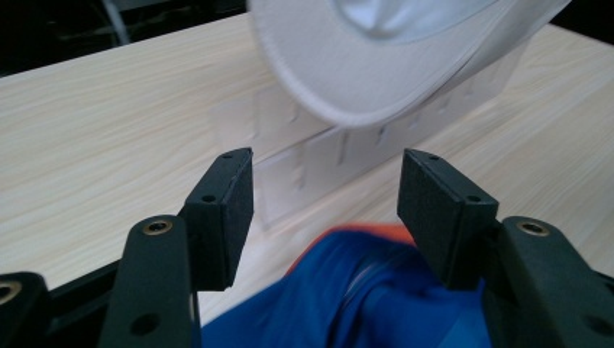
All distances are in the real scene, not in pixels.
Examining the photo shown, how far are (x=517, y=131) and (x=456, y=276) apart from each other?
0.291m

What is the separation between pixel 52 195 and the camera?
0.252 meters

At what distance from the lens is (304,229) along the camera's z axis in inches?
9.21

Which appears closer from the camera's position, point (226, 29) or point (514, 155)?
point (514, 155)

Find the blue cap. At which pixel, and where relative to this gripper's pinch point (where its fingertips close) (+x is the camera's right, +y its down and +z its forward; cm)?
(362,289), offset (2.6, 6.9, 6.7)

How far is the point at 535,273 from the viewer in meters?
0.057

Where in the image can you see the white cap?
(362, 65)

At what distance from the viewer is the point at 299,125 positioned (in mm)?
270

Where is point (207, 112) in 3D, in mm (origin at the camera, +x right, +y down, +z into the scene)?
(-102, -63, 322)

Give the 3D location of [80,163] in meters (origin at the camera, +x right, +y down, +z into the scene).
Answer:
(-0.200, -0.010, 0.275)

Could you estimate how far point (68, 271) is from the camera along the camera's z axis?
0.211 m

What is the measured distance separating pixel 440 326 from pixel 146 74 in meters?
0.384

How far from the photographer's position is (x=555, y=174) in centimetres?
27.1

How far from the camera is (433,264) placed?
0.282 feet

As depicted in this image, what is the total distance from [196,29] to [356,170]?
1.126 feet

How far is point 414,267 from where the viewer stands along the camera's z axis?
0.183 meters

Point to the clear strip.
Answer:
(304, 158)

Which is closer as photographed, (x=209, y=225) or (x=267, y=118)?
(x=209, y=225)
